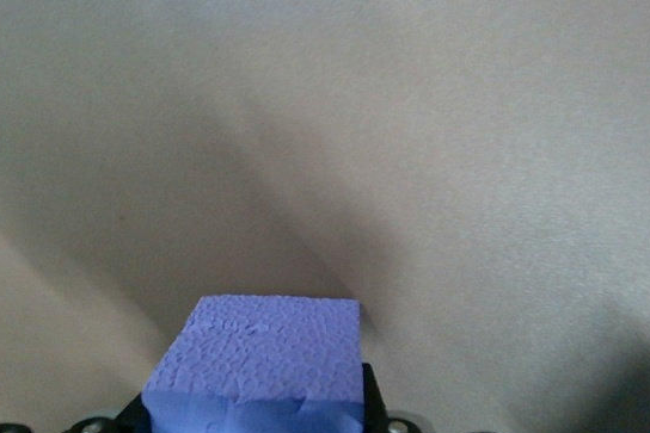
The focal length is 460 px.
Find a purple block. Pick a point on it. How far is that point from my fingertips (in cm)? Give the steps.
Where the fingertips would meet: pixel (267, 399), depth ≈ 16.4 cm
Purple block: pixel (253, 401), depth ≈ 11.3 cm
Ahead = object depth - fingertip depth = 11.3 - 16.4 = -5.1 cm
Right of the fingertips ≈ 0.0 cm
Down from the fingertips ≈ -1.9 cm
Total distance = sqrt(ahead^2 + right^2 + down^2) = sqrt((-5.1)^2 + 0.0^2 + (-1.9)^2) = 5.4 cm
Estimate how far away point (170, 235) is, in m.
0.175
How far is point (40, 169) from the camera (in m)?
0.176
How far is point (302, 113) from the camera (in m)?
0.155
